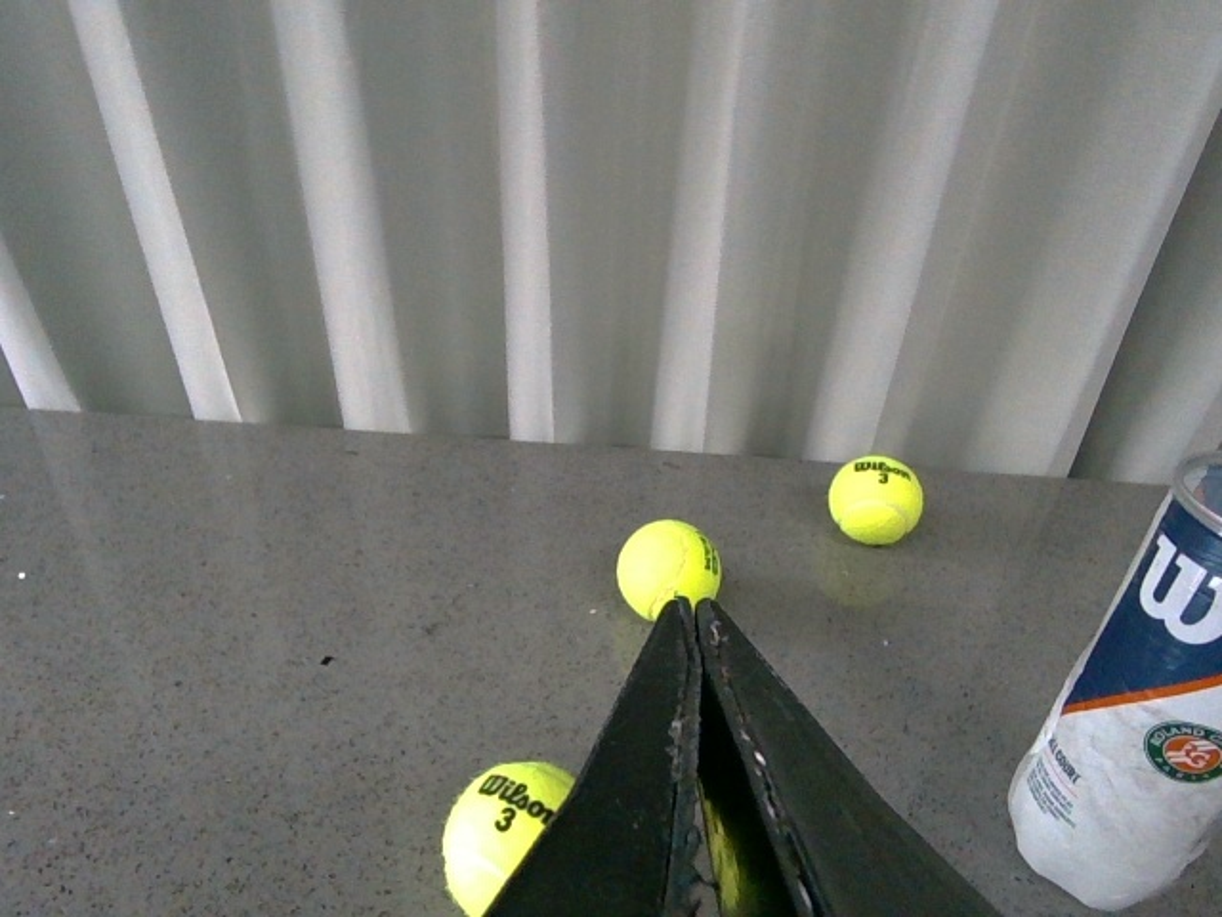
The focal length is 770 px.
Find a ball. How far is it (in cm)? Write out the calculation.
Position in the image: (669, 558)
Endpoints: (620, 583), (714, 547)
Size in the image = √((714 - 620)² + (583 - 547)²) = 101 px
Real size ≈ 6.4 cm
Distance = focal length × real size / size in the image = 770 × 6.4 / 101 = 48.8 cm
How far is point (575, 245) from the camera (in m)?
0.61
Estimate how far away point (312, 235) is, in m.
0.62
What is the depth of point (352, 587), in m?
0.52
